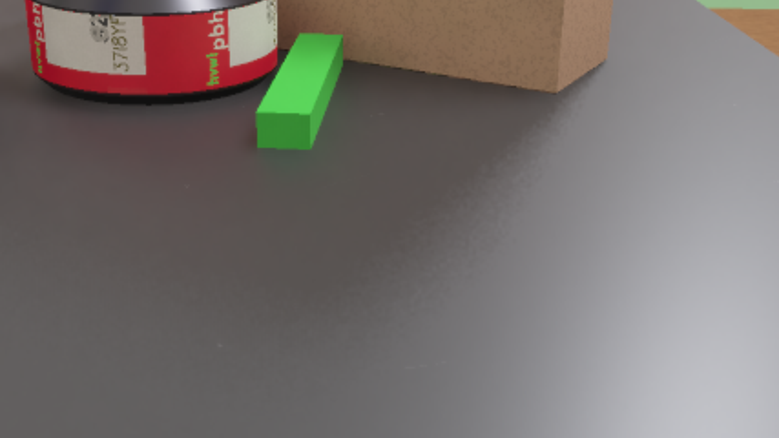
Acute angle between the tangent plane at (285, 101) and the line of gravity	90 deg
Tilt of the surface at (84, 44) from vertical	0 deg
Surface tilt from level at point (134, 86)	88 deg
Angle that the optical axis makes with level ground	22 deg
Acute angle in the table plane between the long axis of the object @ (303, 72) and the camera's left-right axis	86 deg
